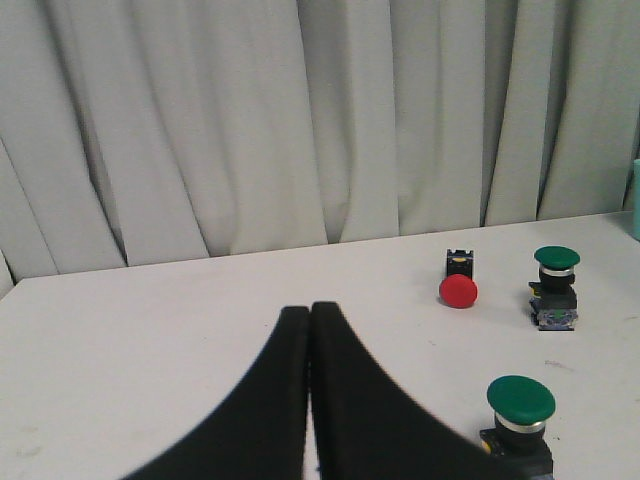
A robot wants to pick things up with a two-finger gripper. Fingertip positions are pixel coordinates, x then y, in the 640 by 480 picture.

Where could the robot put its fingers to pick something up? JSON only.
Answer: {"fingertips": [[520, 279], [589, 289]]}

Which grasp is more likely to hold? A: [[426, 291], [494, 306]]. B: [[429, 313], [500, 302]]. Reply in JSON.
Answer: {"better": "A", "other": "slips"}

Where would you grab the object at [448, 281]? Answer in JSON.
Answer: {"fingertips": [[419, 300], [497, 301]]}

